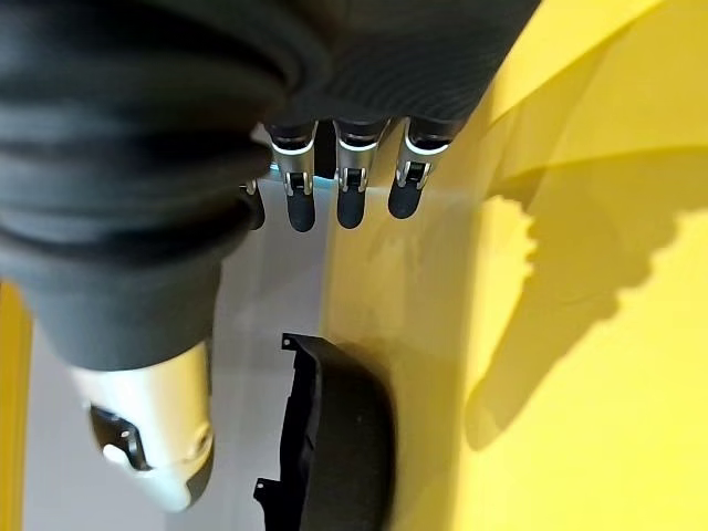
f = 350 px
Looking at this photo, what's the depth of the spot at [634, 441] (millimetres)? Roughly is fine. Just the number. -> 100
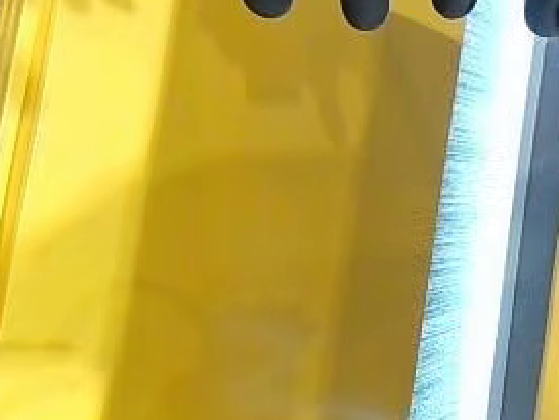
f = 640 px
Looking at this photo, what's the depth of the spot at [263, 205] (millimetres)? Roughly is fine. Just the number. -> 474
